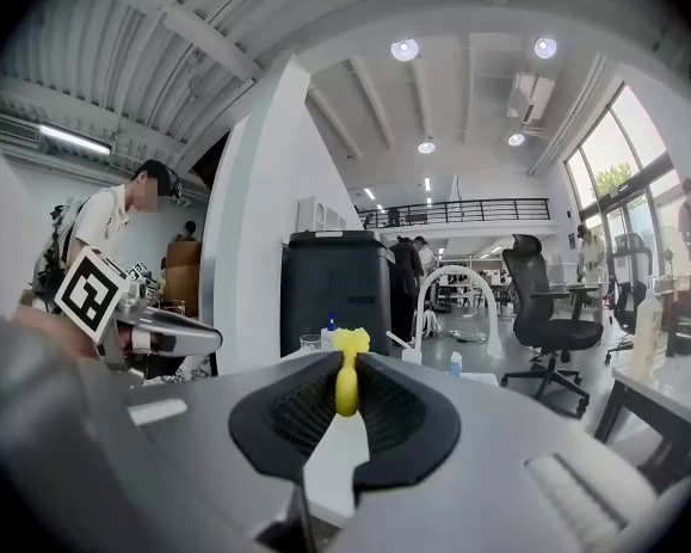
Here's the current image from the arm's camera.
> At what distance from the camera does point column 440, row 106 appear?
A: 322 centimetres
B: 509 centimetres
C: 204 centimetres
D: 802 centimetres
A
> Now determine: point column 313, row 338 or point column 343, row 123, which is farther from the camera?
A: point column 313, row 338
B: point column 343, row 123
B
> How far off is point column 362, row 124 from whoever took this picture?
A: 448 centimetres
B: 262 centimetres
A
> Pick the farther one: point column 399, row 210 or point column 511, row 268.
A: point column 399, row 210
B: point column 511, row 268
A
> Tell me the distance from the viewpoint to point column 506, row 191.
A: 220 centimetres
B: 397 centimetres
B
